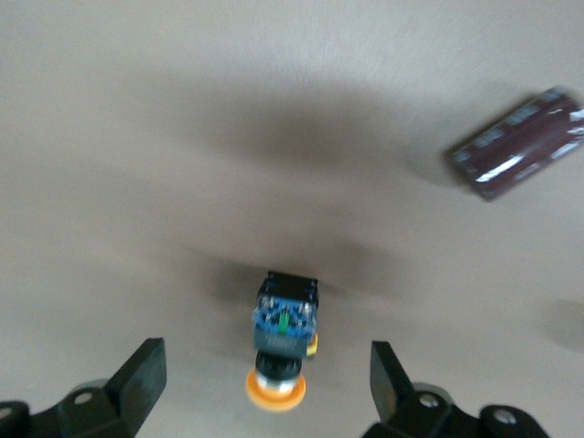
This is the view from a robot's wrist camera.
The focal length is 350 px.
left or right for the dark maroon cylinder located at (x=519, y=147)
Format: JSON
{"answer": "right"}
To aim straight at the dark maroon cylinder located at (x=519, y=147), how far up or down in the gripper's frame should the gripper travel? Answer in millimeters. Format: JSON Count up as positive.
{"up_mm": 93}
